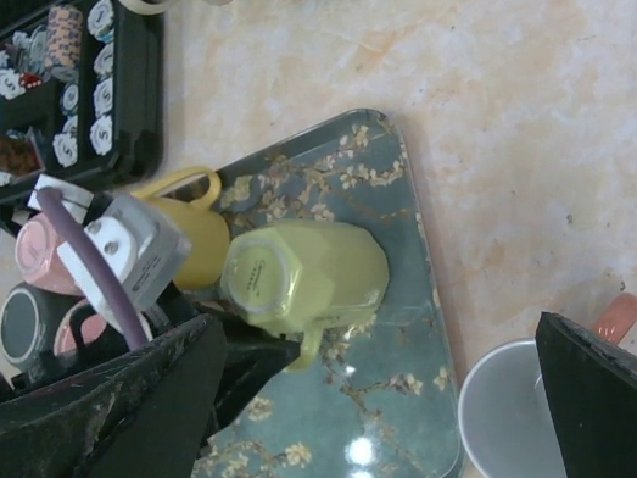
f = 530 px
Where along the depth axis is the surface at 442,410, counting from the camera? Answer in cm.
38cm
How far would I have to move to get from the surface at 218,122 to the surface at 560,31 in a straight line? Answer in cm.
33cm
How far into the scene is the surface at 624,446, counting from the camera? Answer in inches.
3in
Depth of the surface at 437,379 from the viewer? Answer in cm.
38cm
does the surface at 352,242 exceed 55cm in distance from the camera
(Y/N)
N
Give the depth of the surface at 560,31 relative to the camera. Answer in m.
0.36m
